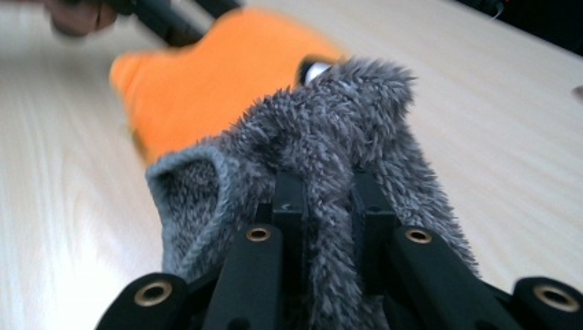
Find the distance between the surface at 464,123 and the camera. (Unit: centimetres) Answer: 26.2 cm
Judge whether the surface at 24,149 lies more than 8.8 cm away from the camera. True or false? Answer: true
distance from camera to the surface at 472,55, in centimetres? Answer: 34.9 cm
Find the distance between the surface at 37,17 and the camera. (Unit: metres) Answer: 0.318 m
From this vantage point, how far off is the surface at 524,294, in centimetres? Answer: 5.5 cm
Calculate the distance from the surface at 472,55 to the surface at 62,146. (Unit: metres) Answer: 0.414 m
